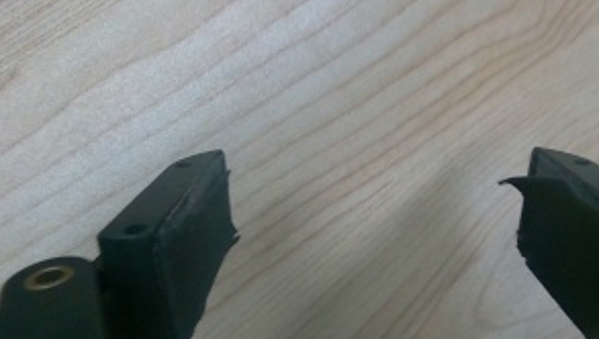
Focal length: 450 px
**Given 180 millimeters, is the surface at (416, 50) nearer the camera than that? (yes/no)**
yes

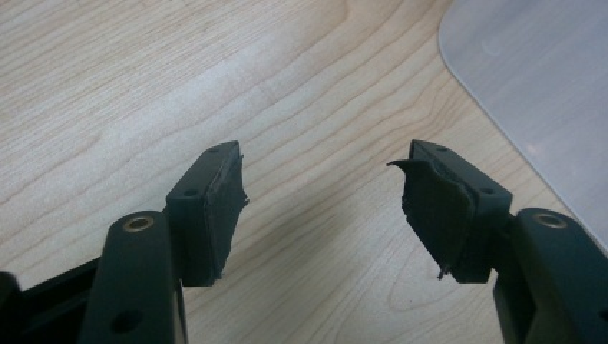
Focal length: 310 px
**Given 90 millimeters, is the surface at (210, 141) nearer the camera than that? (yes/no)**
no

